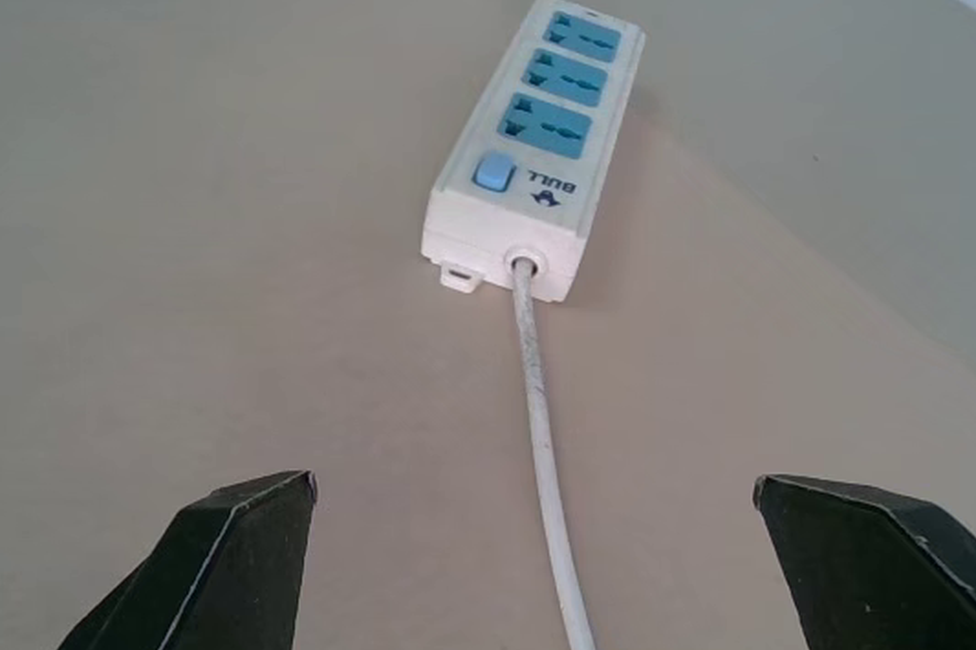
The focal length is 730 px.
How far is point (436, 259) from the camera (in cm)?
27.2
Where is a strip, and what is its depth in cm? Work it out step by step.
Location: (539, 121)
Edges: (463, 131), (605, 174)
Span in the image = sqrt((605 - 463)**2 + (174 - 131)**2) = 148 px
Actual span ~ 5.6 cm
Depth = focal length * actual span / span in the image = 730 * 5.6 / 148 = 27.6 cm
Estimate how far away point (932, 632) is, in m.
0.068
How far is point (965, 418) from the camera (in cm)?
31.3
